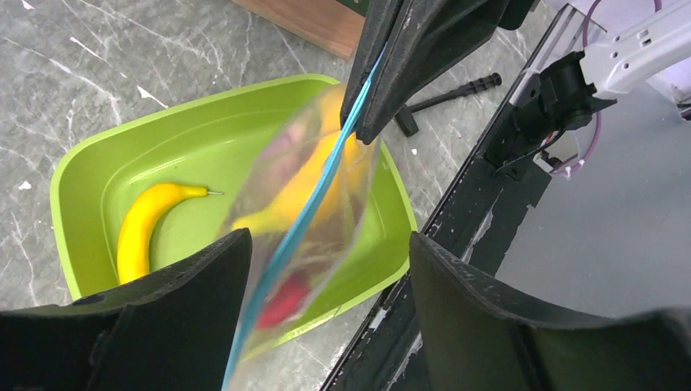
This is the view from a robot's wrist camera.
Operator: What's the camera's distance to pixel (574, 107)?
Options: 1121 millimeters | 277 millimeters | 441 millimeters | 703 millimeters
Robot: 441 millimeters
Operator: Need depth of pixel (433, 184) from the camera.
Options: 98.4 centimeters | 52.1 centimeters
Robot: 52.1 centimeters
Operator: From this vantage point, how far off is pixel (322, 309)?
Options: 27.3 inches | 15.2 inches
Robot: 15.2 inches
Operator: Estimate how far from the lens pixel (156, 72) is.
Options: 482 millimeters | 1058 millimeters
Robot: 482 millimeters
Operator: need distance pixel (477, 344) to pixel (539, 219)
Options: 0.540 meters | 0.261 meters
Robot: 0.540 meters
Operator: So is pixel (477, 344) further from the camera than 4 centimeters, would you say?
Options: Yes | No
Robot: Yes
